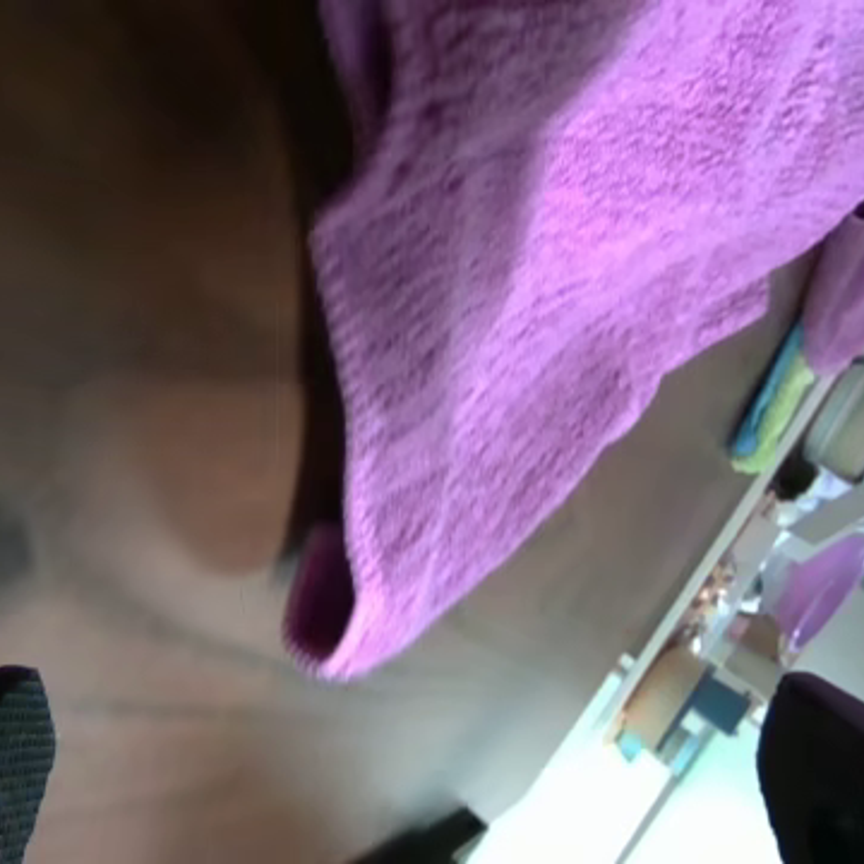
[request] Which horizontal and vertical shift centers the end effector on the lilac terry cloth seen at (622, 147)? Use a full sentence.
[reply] Relative to where the gripper currently aims, the lilac terry cloth seen at (622, 147) lies 42mm right and 57mm up.
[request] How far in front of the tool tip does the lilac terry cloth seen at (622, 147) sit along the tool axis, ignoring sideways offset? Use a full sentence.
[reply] The fingertips would draw level with the lilac terry cloth seen at (622, 147) after a forward move of 79mm.
